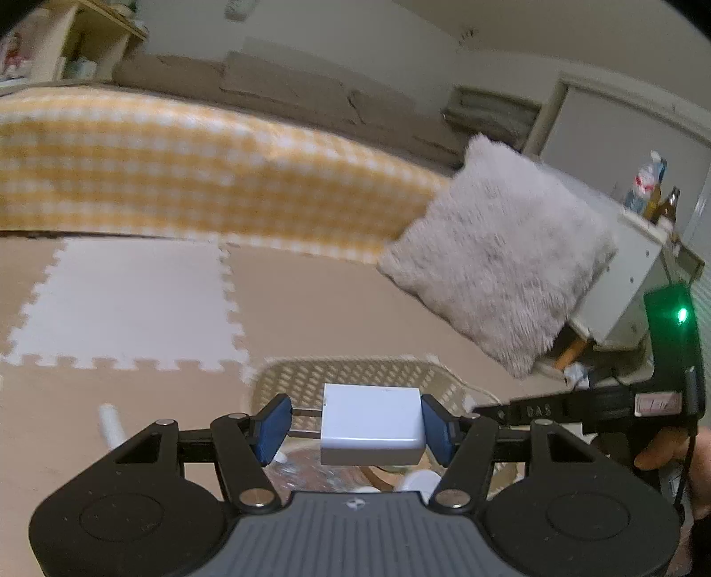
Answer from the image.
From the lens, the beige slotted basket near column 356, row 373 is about 26.5 cm away.
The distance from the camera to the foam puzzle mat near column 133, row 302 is 34.4 cm.
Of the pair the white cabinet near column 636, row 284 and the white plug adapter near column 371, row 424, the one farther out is the white cabinet.
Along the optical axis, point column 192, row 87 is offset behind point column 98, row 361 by 77.9 cm.
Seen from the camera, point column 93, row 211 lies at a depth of 38.6 cm.
